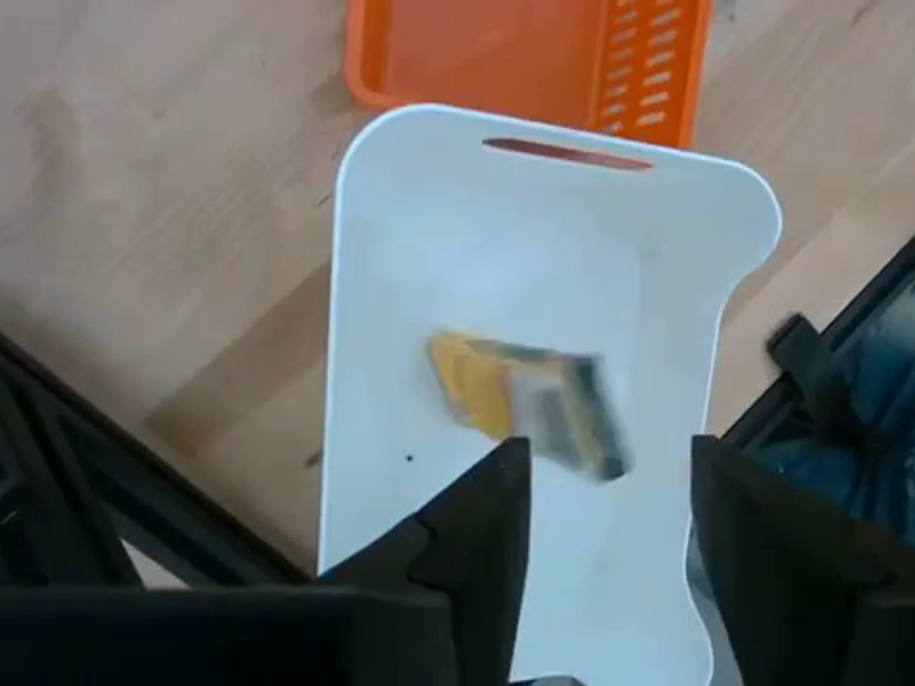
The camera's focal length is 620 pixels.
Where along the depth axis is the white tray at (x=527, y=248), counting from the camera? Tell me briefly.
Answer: 0.255 m from the camera.
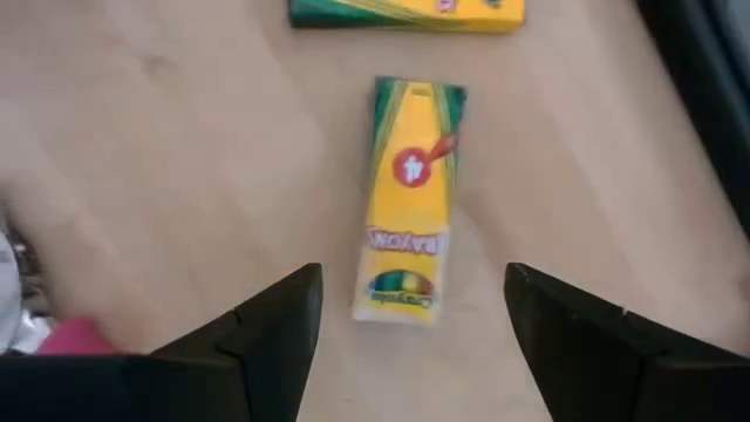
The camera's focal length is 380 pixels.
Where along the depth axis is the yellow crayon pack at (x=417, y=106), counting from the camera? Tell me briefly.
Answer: 0.146 m from the camera.
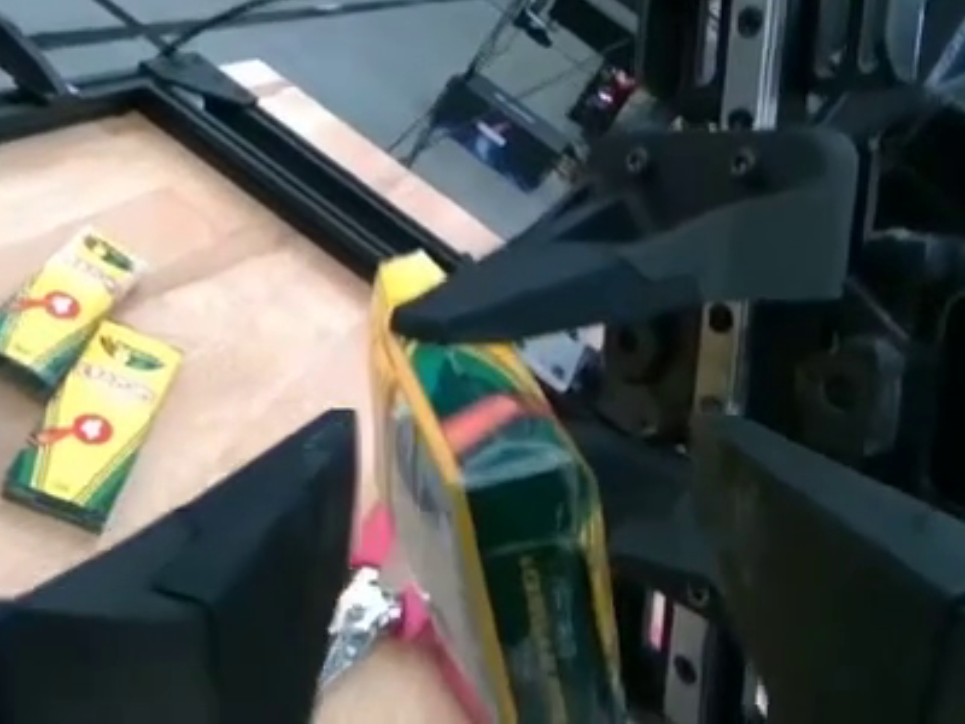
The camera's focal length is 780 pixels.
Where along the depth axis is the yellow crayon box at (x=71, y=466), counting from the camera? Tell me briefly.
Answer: 0.283 m from the camera.
